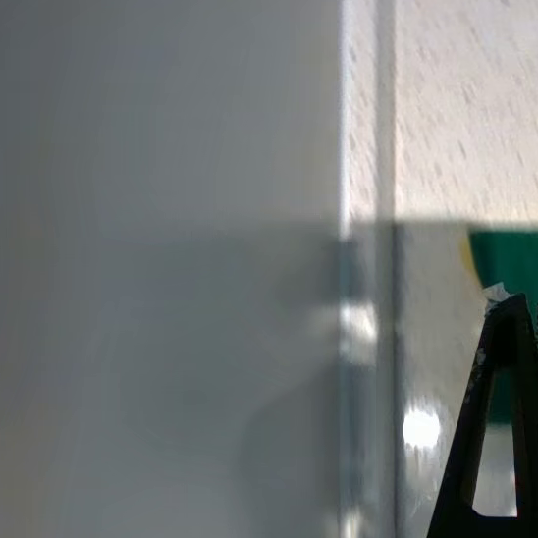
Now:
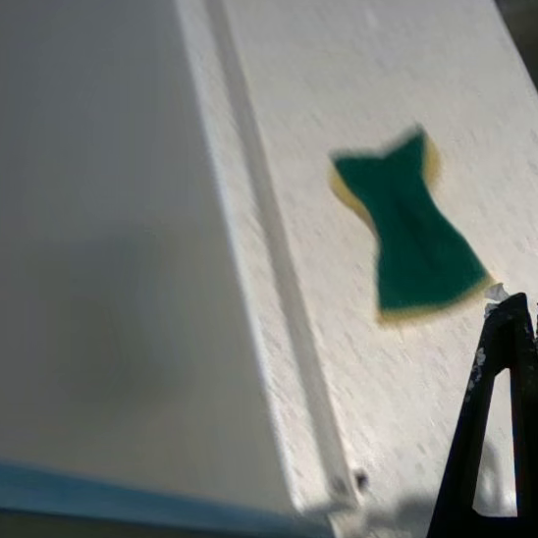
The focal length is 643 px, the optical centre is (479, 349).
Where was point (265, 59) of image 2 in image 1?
[425, 44]
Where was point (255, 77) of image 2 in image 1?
[409, 65]
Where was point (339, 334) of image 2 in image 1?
[426, 412]
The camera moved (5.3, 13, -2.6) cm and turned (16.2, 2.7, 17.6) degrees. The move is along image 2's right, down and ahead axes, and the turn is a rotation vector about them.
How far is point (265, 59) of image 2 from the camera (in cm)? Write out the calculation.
Same point in image 1: (425, 44)
Lens distortion: small
With the camera's turn undone = (425, 44) rotated by (-16.2, -2.7, -17.6) degrees = (343, 273)
Parallax in y = 273 - 59 = 214 px
Pixels from centre = 273 - 349 = -76 px
Depth = (focal length · move down - pixels from centre · move ahead) / parallax = (643 · 13 - (-76) · (-2.6)) / 214 = (8359 - 197.6) / 214 = 8161.4 / 214 = 38.1 cm
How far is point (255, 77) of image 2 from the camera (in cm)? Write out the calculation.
Same point in image 1: (409, 65)
Lens distortion: small
With the camera's turn undone = (409, 65) rotated by (-16.2, -2.7, -17.6) degrees = (334, 295)
Parallax in y = 295 - 77 = 218 px
Pixels from centre = 295 - 349 = -54 px
Depth = (focal length · move down - pixels from centre · move ahead) / parallax = (643 · 13 - (-54) · (-2.6)) / 218 = (8359 - 140.4) / 218 = 8218.6 / 218 = 37.7 cm
